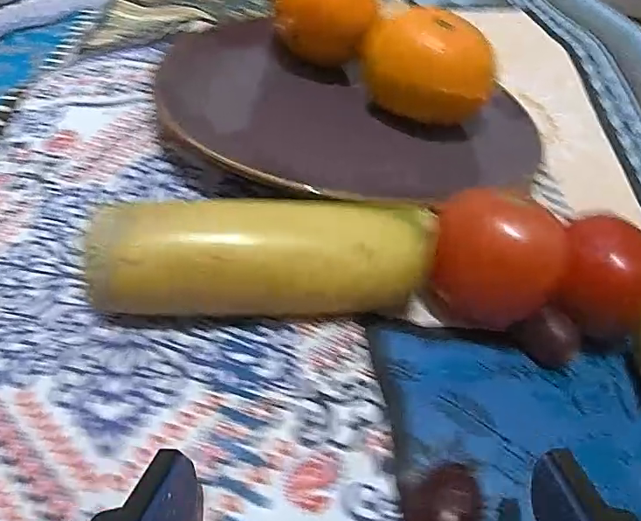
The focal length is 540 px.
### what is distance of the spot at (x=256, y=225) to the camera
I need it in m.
Around 0.161 m.

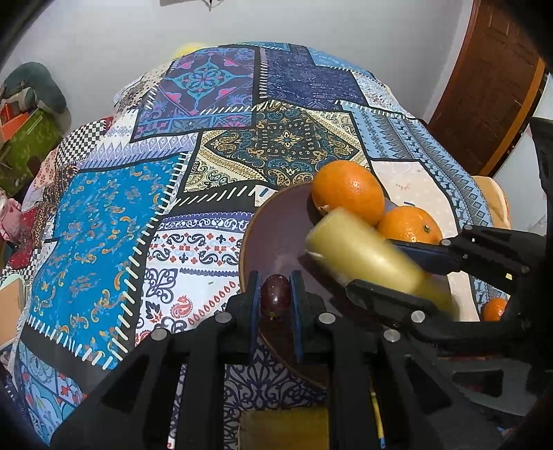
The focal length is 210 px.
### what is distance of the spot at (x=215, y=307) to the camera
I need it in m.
Around 0.136 m.

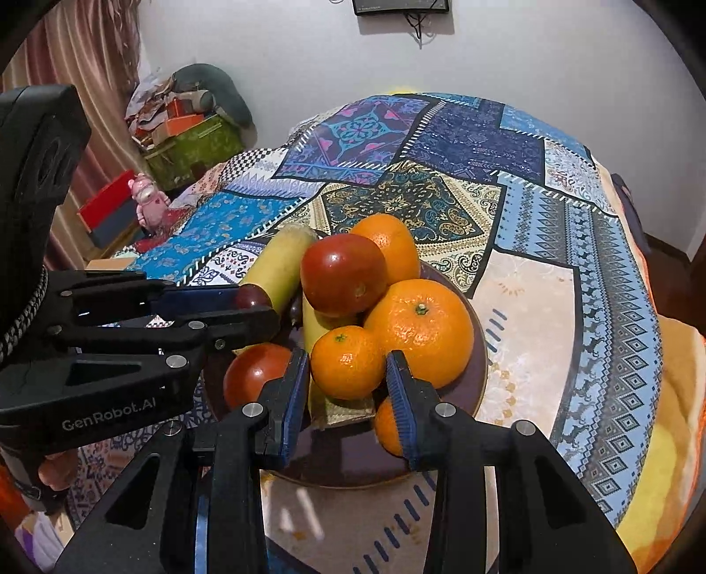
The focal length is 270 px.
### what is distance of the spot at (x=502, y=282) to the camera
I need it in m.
Around 0.203 m.

